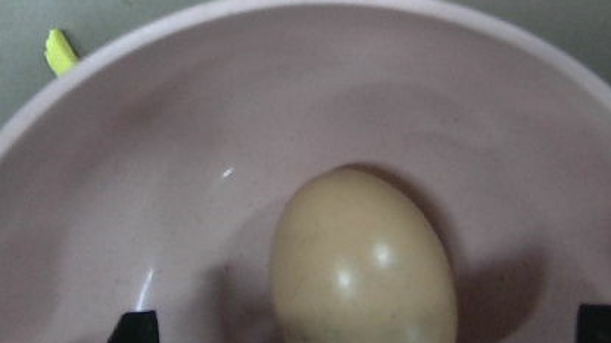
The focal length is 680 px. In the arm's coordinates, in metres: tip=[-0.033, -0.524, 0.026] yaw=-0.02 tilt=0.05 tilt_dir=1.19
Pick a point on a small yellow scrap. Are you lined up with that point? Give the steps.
Small yellow scrap: pixel (56, 52)
Going straight down, the gripper lands at: (362, 326)
Gap right in the picture ~ -0.079 m
Gap up in the picture ~ 0.065 m
Picture right, in the arm's axes = (cos(yaw), sin(yaw)) = (cos(-0.02), sin(-0.02)) = (1.000, -0.020)
Picture up, in the arm's axes = (-sin(yaw), cos(yaw)) = (0.020, 1.000)
Move = gap right * picture right + gap up * picture up = -0.079 * (1.000, -0.020) + 0.065 * (0.020, 1.000) = (-0.078, 0.067) m
Target = tip + move = (-0.033, -0.524) + (-0.078, 0.067) = (-0.111, -0.457) m
Length of the move = sqrt((-0.078)**2 + 0.067**2) = 0.103 m
Lined up (within 0.02 m)? 0.103 >= 0.02, so no
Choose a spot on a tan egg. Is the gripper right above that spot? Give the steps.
Tan egg: pixel (362, 290)
Going straight down, the gripper lands at: (362, 326)
Gap right in the picture ~ 0.000 m
Gap up in the picture ~ 0.011 m
Picture right, in the arm's axes = (cos(yaw), sin(yaw)) = (cos(-0.02), sin(-0.02)) = (1.000, -0.020)
Picture up, in the arm's axes = (-sin(yaw), cos(yaw)) = (0.020, 1.000)
Move = gap right * picture right + gap up * picture up = 0.000 * (1.000, -0.020) + 0.011 * (0.020, 1.000) = (0.000, 0.011) m
Target = tip + move = (-0.033, -0.524) + (0.000, 0.011) = (-0.033, -0.513) m
Length of the move = sqrt(0.000**2 + 0.011**2) = 0.011 m
Lined up (within 0.02 m)? 0.011 < 0.02, so yes
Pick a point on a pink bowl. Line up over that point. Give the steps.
Pink bowl: pixel (99, 168)
Going straight down, the gripper lands at: (362, 326)
Gap right in the picture ~ -0.060 m
Gap up in the picture ~ 0.039 m
Picture right, in the arm's axes = (cos(yaw), sin(yaw)) = (cos(-0.02), sin(-0.02)) = (1.000, -0.020)
Picture up, in the arm's axes = (-sin(yaw), cos(yaw)) = (0.020, 1.000)
Move = gap right * picture right + gap up * picture up = -0.060 * (1.000, -0.020) + 0.039 * (0.020, 1.000) = (-0.059, 0.040) m
Target = tip + move = (-0.033, -0.524) + (-0.059, 0.040) = (-0.092, -0.484) m
Length of the move = sqrt((-0.059)**2 + 0.040**2) = 0.071 m
Lined up before moving (within 0.02 m)? 0.071 >= 0.02, so no
